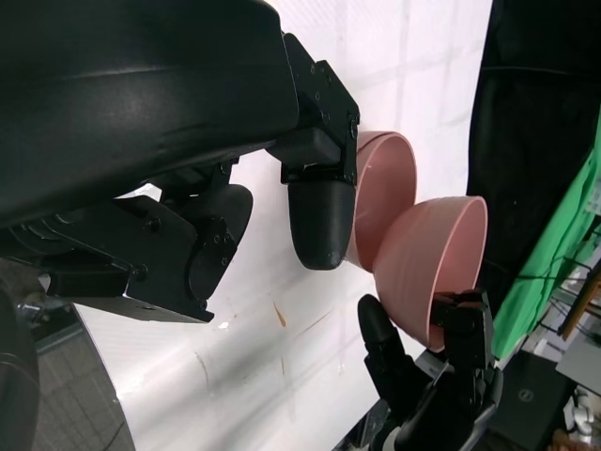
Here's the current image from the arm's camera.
tilted bowl position in the image: (437, 258)
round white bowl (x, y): Round white bowl not visible
distance from the surface at (503, 116) to the surface at (517, 366) (millimetres): 1034
